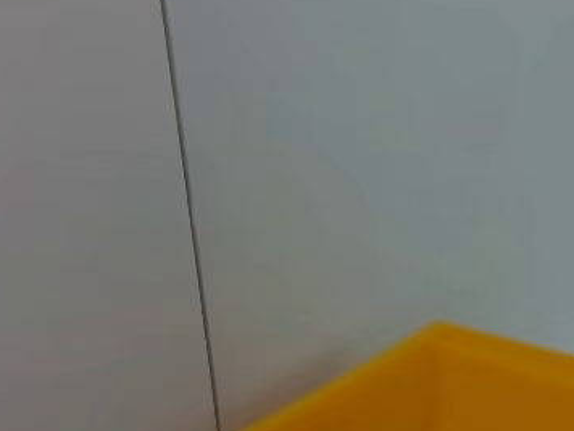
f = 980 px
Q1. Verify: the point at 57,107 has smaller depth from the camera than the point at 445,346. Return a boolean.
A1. True

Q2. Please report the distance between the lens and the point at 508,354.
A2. 40.8 centimeters

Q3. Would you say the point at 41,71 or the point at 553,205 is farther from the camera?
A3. The point at 553,205

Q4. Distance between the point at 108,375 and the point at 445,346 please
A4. 14.9 centimeters

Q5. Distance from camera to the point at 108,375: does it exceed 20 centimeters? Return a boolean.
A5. True

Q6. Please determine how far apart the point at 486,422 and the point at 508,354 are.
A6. 3.3 centimeters

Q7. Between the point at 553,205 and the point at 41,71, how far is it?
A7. 34.9 centimeters

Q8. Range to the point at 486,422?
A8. 41.8 centimeters

